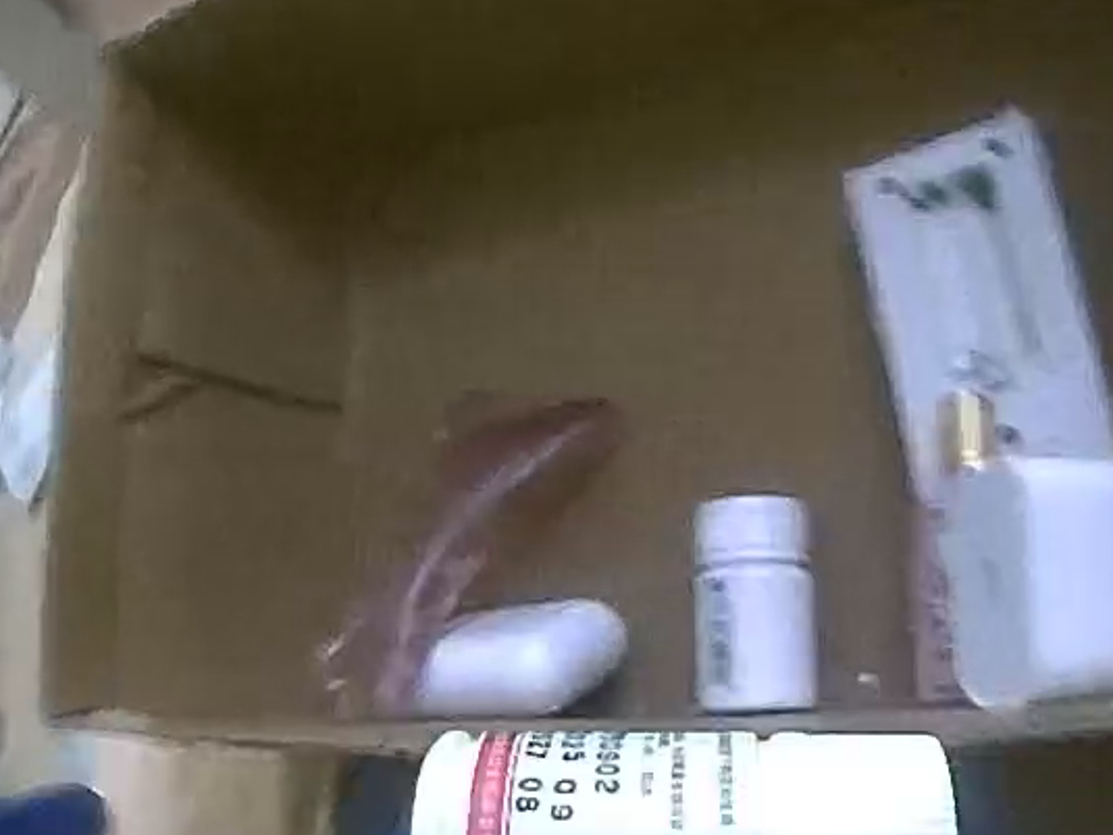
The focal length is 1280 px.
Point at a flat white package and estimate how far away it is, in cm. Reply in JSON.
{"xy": [989, 284], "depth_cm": 26.6}
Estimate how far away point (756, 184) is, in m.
0.323
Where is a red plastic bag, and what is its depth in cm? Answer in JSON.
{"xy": [489, 492], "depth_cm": 32.2}
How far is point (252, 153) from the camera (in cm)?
36.2
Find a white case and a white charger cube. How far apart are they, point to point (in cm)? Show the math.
White case: at (521, 659), depth ~ 29.3 cm
White charger cube: at (1093, 606), depth ~ 21.1 cm
Difference across the image ~ 11.0 cm
Depth difference = 29.3 - 21.1 = 8.2 cm
Straight-line distance = sqrt(difference across the image**2 + depth difference**2) = sqrt(11.0**2 + 8.2**2) = 13.7 cm
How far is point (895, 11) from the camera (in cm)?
31.1
